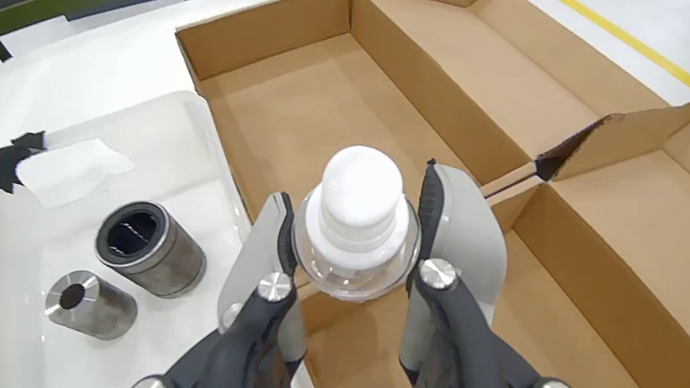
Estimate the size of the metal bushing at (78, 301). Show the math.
True span ≈ 5.9 cm
Edges: (52, 286), (127, 329)
Apparent span = √((127 - 52)² + (329 - 286)²) = 86 px
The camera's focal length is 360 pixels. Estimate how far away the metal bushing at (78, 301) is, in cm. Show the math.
Distance = focal length × true span / apparent span = 360 × 5.9 / 86 = 24.7 cm
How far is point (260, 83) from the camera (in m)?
0.417
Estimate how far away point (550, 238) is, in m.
0.277
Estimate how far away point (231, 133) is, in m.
0.376
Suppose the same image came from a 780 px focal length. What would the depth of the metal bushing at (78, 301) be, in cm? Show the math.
Distance = focal length × true span / apparent span = 780 × 5.9 / 86 = 53.5 cm
